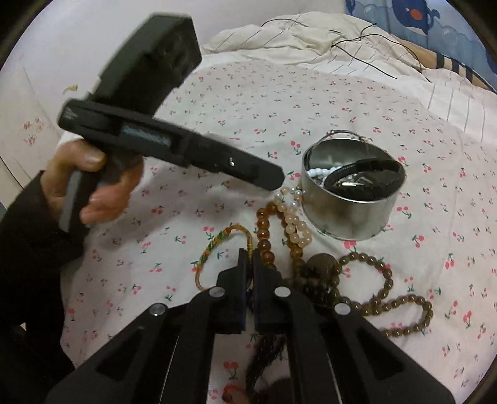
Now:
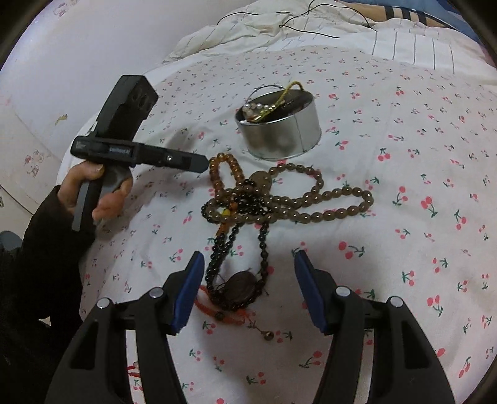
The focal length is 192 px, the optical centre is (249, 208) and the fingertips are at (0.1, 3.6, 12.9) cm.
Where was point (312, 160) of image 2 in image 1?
[383, 252]
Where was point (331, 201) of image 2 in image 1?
[397, 310]
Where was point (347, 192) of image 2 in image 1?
[412, 301]
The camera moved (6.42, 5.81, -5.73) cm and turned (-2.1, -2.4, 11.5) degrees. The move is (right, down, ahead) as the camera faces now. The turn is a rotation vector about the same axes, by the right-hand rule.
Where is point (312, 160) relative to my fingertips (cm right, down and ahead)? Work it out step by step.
Same point in image 1: (383, 252)
Lens distortion: too large to triangulate
Estimated depth: about 18.8 cm
Right of the camera: about 6.6 cm
Down from the camera: about -5.0 cm
Offset = (right, down, depth) - fingertips = (6.6, -5.0, 18.8) - (0.1, 3.6, 12.9) = (6.5, -8.6, 5.9) cm
Between the fingers? no
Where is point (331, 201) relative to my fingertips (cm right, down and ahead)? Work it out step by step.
Same point in image 1: (397, 310)
Lens distortion: too large to triangulate
Estimated depth: about 15.1 cm
Right of the camera: about 6.9 cm
Down from the camera: about -0.6 cm
Offset = (right, down, depth) - fingertips = (6.9, -0.6, 15.1) - (0.1, 3.6, 12.9) = (6.8, -4.2, 2.2) cm
Between the fingers? no
